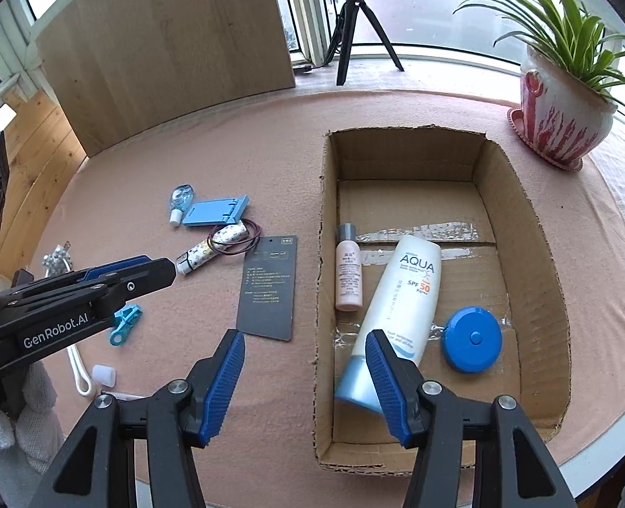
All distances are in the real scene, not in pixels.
the point at 362,188 to the point at 273,274 dist:
12 cm
depth at the point at 178,202:
29 cm
depth excess of the point at 178,71 over the point at 211,406:
30 cm
the point at 93,140 vs the point at 362,188 depth delta:
18 cm
the point at 273,274 depth estimate:
24 cm
the point at 127,145 range from camera:
44 cm
